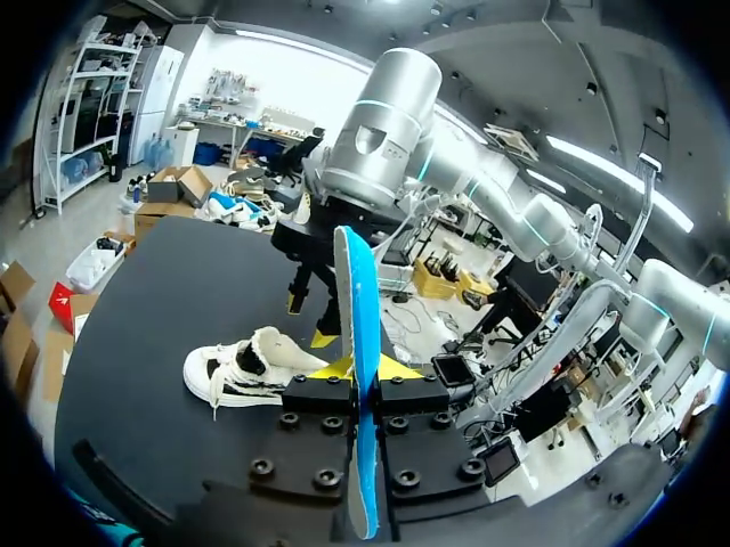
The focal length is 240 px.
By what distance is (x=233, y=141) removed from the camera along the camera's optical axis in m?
3.281

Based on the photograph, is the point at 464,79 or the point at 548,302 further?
the point at 464,79

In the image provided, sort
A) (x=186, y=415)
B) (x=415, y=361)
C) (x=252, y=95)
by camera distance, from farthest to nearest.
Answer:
(x=252, y=95) > (x=415, y=361) > (x=186, y=415)

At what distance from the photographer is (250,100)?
323.1cm

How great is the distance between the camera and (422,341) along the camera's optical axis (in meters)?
1.872

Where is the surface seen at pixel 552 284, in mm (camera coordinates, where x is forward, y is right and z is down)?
(1211, 1186, 109)

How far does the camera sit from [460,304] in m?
2.678

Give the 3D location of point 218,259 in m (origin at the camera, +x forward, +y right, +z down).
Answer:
(0.540, -0.386, -0.021)

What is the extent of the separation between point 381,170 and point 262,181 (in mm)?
1221

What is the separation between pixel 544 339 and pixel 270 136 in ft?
14.606

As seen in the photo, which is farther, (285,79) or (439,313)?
(285,79)

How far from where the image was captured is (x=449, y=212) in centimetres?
261.0

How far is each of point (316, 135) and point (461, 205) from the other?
397.1 cm

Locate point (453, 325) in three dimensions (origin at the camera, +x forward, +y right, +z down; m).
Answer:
(2.251, 0.855, 0.579)

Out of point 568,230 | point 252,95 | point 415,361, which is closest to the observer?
point 568,230

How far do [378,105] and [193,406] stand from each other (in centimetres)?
48.4

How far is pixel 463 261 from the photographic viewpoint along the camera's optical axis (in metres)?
4.131

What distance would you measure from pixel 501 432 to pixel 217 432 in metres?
1.311

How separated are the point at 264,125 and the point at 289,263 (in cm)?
405.1

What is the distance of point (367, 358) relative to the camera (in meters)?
0.092

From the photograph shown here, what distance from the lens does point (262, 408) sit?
0.307m

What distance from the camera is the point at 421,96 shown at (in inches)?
9.40

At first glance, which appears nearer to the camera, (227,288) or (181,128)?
(227,288)
